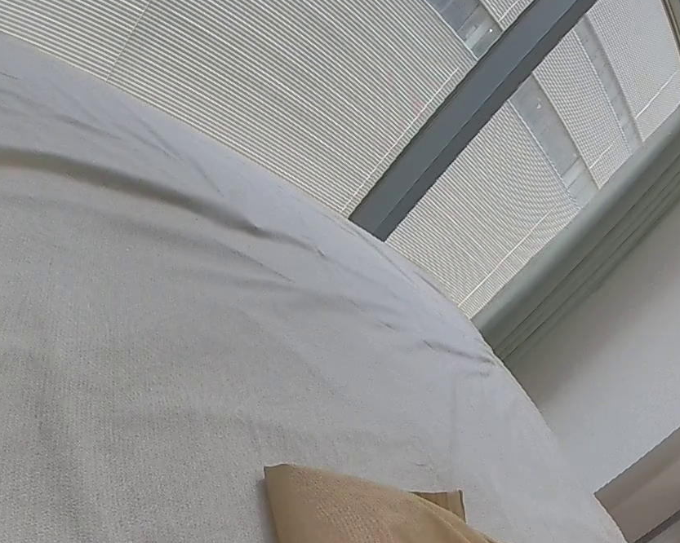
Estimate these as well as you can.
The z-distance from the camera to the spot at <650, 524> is 174.5 centimetres.
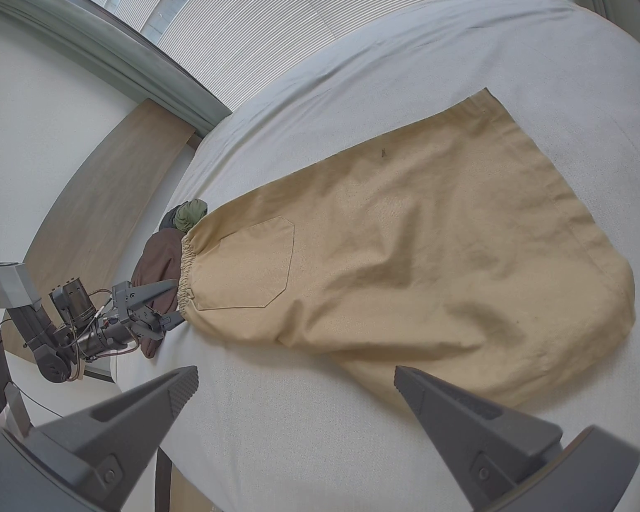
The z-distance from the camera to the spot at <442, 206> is 17.6 centimetres.
